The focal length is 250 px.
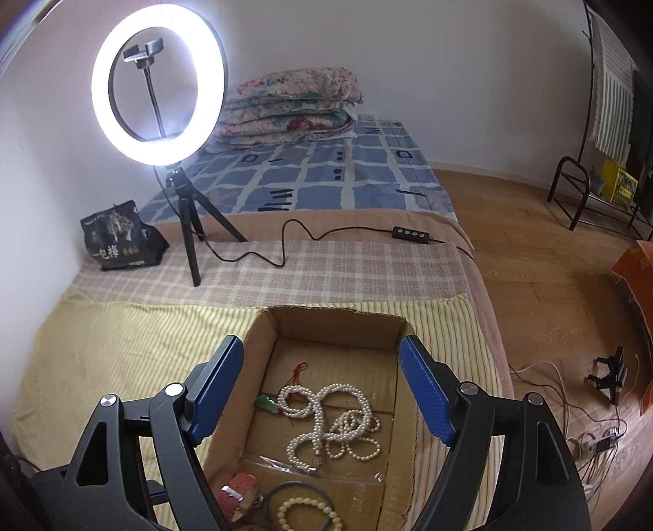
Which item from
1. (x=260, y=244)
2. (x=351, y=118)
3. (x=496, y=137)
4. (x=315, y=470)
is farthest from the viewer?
(x=496, y=137)

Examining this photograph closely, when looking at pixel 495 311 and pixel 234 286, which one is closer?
pixel 234 286

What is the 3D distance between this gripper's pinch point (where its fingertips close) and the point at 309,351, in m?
0.18

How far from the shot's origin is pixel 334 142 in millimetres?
918

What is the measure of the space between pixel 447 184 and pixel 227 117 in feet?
3.91

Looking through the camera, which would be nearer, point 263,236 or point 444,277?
point 444,277

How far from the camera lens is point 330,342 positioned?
0.30 m

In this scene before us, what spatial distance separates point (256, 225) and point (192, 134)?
26.0cm

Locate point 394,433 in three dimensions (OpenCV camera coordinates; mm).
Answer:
(75, 166, 211)

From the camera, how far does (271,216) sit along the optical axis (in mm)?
524

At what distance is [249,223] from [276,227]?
0.221ft

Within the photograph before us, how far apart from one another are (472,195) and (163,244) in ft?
4.63

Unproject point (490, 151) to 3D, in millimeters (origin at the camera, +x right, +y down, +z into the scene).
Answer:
(1104, -784, 1224)

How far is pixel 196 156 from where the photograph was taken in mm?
1023

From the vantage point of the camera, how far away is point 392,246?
1.391 feet

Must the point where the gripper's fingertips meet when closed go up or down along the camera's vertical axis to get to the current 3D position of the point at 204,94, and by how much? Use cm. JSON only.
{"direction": "up", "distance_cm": 24.6}

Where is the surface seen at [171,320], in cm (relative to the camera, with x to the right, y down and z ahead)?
(-24.2, 7.9, 34.9)

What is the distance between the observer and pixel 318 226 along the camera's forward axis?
48.4cm

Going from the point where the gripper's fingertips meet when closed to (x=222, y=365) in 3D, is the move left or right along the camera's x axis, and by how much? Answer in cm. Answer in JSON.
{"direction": "left", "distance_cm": 3.9}

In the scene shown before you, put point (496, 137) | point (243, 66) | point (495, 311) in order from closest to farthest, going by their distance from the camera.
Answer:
point (495, 311), point (243, 66), point (496, 137)

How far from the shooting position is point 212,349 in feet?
1.02

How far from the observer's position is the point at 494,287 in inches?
28.79

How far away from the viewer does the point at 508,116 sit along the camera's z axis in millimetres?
1010

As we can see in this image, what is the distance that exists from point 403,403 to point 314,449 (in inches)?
3.95

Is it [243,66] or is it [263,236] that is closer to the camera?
[263,236]

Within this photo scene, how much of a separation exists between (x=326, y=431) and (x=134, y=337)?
34.2 centimetres

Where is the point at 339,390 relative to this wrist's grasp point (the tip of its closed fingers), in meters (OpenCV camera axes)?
(0.019, 0.092, 0.122)
